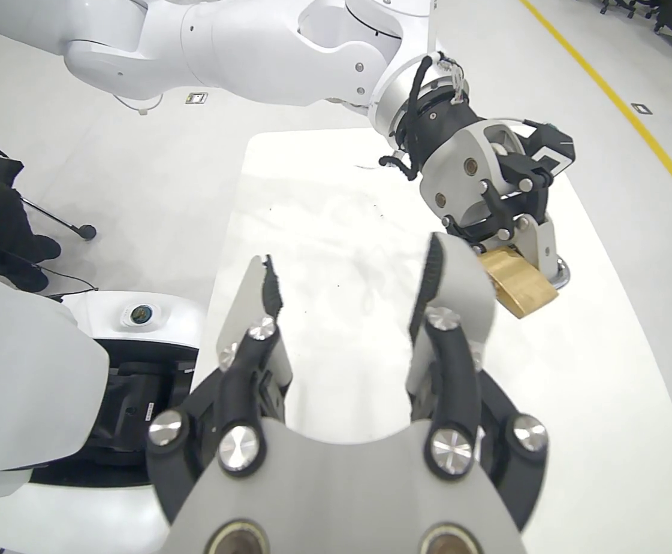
How far apart are the point at column 641, row 127 and the padlock located at column 521, row 291 in real space, point to point in mm?
2700 millimeters.
Give me the direct distance from the point at column 484, row 149 to the point at column 565, row 81. I need it in mm.
2846 millimeters.
Are the camera and the point at column 382, row 339 separated by more than 200 millimeters? Return a boolean.
True
Give the depth of the padlock located at column 521, row 291 relative to the camera. I need it in mm.
165 millimeters.
Length of the straight line joining the point at column 382, row 339 and the point at column 628, row 399 in mm?
303 millimeters.
Along the viewing direction, how far away is the point at column 484, row 149 in mm?
169 millimeters.
